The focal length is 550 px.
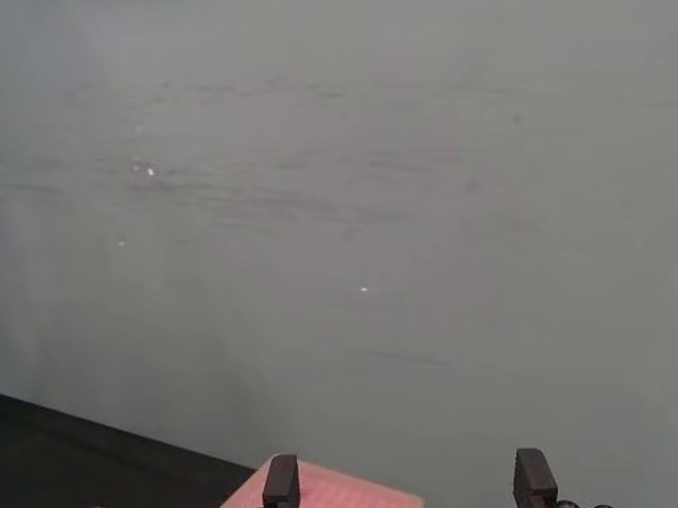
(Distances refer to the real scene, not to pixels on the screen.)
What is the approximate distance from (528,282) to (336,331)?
259mm

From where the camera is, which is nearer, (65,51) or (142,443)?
(142,443)

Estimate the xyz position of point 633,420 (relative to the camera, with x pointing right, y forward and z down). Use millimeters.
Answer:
(324, 568, 183)

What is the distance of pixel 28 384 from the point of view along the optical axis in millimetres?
1078

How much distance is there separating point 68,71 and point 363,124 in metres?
0.455

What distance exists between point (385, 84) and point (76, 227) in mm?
561

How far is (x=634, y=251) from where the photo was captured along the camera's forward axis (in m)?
0.523

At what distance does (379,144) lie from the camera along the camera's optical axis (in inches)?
24.14

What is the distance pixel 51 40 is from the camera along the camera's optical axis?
2.586ft

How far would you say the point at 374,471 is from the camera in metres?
0.754

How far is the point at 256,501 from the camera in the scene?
1.128ft

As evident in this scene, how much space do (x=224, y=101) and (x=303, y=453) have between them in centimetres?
50.9

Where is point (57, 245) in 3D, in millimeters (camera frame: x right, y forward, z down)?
(-457, 913, -14)

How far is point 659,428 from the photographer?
55.7 centimetres

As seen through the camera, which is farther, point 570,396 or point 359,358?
point 359,358

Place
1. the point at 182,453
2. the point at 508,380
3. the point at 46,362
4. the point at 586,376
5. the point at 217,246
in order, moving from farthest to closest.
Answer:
the point at 46,362, the point at 217,246, the point at 508,380, the point at 586,376, the point at 182,453

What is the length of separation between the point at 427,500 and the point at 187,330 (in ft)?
1.412

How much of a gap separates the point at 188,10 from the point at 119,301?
457 mm

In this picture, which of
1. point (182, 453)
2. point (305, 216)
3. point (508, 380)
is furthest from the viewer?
point (305, 216)

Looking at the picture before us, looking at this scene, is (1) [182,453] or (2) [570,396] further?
(2) [570,396]

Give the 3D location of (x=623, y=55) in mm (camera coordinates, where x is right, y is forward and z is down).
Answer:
(259, 484, -181)

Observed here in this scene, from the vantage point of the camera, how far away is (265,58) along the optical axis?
2.125 ft

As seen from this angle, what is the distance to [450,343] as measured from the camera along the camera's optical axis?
64.3 centimetres
